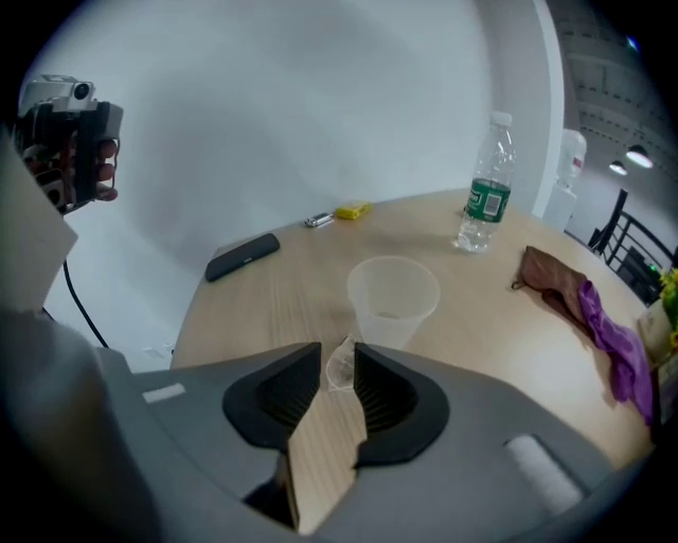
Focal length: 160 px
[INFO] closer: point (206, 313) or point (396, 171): point (206, 313)
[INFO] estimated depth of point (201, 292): 0.25 m
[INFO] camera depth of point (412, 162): 0.44 m
